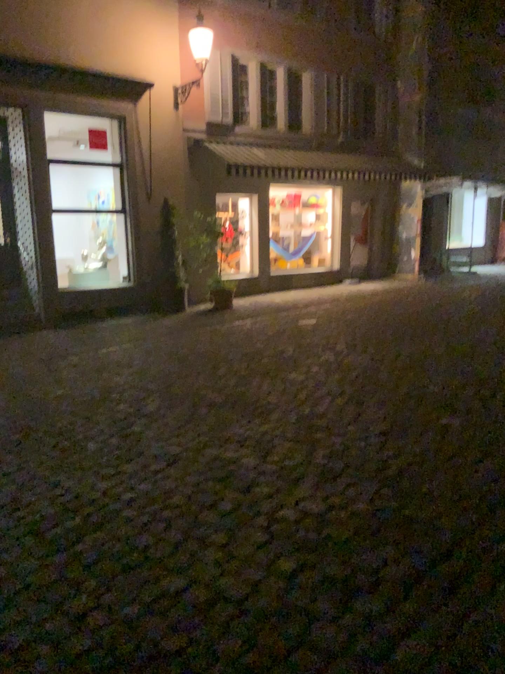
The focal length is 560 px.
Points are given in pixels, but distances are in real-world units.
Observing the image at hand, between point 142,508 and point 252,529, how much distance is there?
713 mm

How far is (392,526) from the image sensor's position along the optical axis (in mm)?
2812

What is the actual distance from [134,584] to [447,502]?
5.47 feet

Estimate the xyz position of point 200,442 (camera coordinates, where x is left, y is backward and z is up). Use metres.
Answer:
(0.39, -4.18, -0.84)

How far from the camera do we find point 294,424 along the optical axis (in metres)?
4.47

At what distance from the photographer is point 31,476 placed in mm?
3783

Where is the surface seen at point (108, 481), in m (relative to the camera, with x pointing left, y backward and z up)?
(0.93, -3.60, -0.98)

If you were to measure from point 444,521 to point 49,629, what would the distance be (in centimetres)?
187

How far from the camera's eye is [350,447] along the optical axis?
3877mm

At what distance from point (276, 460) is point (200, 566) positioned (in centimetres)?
125

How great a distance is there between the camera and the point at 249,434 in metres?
4.29

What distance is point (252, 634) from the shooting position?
2.12 m

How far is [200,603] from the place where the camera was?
2328 millimetres

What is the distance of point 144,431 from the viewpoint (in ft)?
14.7

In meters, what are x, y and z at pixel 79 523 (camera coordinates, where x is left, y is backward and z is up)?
(0.95, -3.08, -1.07)

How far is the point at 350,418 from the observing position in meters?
4.48
